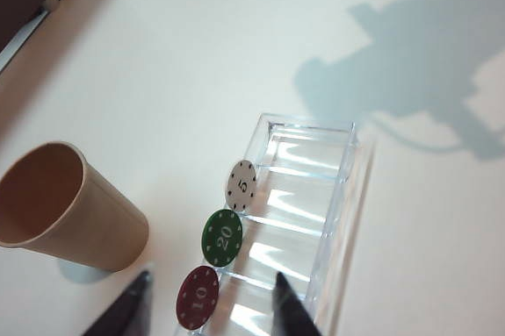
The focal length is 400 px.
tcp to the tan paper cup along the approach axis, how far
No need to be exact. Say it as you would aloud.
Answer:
Seven inches.
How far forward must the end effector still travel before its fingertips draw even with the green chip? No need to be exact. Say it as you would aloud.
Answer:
Five inches.
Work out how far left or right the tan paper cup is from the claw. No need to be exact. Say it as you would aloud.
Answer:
Six inches to the left.
